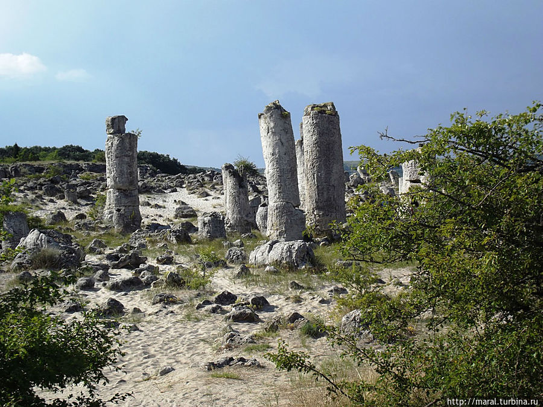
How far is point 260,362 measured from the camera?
5230 millimetres

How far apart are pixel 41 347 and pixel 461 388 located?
2.65 metres

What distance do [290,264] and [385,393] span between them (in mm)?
6962

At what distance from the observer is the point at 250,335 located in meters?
6.23

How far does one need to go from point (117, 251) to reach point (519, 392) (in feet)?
40.0

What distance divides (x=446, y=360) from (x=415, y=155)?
1353 millimetres

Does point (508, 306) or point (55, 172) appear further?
point (55, 172)

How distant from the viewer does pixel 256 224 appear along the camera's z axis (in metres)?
17.8

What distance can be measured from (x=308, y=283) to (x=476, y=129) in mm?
6297

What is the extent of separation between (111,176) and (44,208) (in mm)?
6487

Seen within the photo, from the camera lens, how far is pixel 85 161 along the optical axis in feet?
128

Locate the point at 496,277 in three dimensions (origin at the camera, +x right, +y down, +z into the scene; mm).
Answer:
(1307, 427, 2635)

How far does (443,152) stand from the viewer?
3.07 metres

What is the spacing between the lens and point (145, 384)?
4887 millimetres

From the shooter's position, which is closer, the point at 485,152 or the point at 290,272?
the point at 485,152

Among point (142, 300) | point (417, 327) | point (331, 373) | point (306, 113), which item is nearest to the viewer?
point (331, 373)

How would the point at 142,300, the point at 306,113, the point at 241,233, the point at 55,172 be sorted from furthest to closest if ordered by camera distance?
the point at 55,172 → the point at 241,233 → the point at 306,113 → the point at 142,300

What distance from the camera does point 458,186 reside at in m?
3.06

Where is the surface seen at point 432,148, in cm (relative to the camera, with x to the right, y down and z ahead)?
(110, -38, 310)

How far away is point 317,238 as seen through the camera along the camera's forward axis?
13805mm

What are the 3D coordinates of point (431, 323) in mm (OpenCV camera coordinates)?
(1087, 818, 3094)

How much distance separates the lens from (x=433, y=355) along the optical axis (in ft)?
9.92

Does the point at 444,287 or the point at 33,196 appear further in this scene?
the point at 33,196
